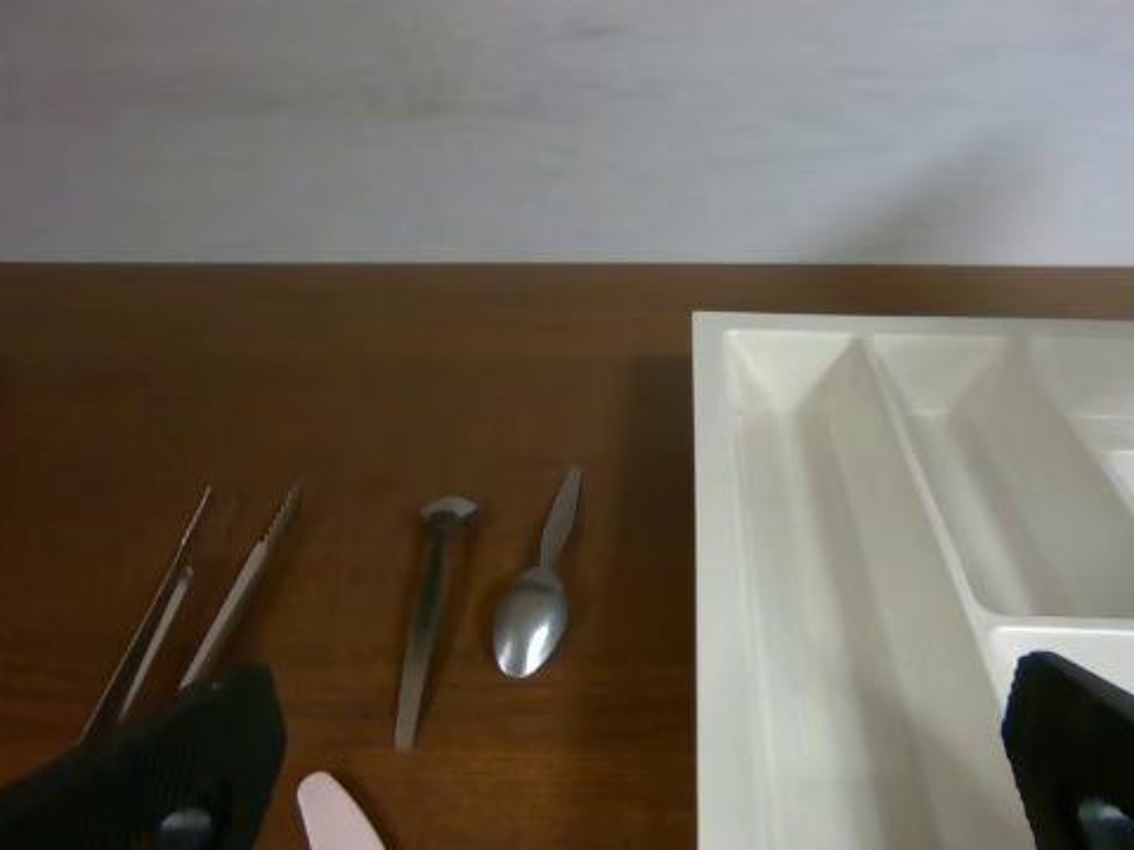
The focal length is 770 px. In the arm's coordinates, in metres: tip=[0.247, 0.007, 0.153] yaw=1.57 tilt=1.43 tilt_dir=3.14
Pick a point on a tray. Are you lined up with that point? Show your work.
Tray: at (839, 589)
Spot straight below the gripper: below the picture
Offset right in the picture ≈ 0.085 m
Offset up in the picture ≈ 0.177 m
Picture right, in the arm's axes = (cos(yaw), sin(yaw)) = (cos(1.57), sin(1.57)) = (0.001, 1.000)
Picture up, in the arm's axes = (-sin(yaw), cos(yaw)) = (-1.000, 0.001)
Move = offset right · picture right + offset up · picture up = 0.085 · (0.001, 1.000) + 0.177 · (-1.000, 0.001) = (-0.177, 0.085) m
New position = tip + move = (0.247, 0.007) + (-0.177, 0.085) = (0.070, 0.092) m
Distance to move = √((-0.177)² + 0.085²) = 0.196 m
Lined up (within 0.02 m)? 0.196 ≥ 0.02, so no
